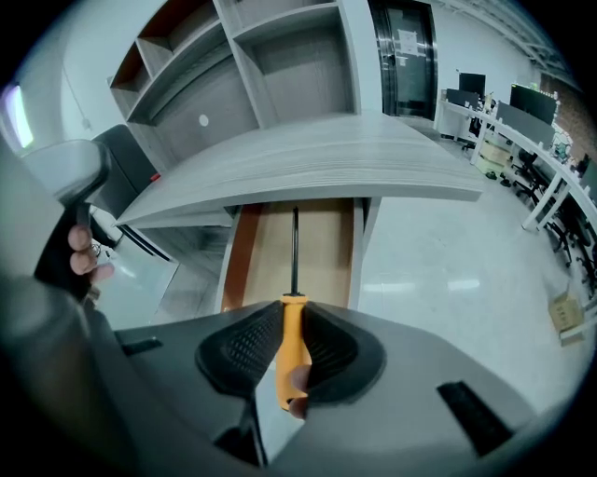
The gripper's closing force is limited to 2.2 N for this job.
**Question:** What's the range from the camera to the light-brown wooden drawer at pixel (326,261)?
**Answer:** 218 mm

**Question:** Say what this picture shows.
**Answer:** A gripper is holding an orange-handled screwdriver in front of an open drawer in an office.

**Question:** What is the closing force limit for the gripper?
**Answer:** The gripper's closing force is limited to 2.2 N.

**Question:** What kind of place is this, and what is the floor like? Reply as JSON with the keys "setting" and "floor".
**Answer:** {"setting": "office", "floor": "pale and shiny"}

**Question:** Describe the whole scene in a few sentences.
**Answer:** A gripper holds a screwdriver with an orange handle and a dark shaft, pointing it towards an open drawer under a grey wood-grain desk. Empty shelves stand behind the desk, and a hand is visible on the left. On the right are white desks with monitors and chairs on a pale, shiny floor.

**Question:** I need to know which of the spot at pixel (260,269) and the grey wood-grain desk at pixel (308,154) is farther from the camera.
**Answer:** The spot at pixel (260,269)

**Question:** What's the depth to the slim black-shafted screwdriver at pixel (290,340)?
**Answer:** 99 mm

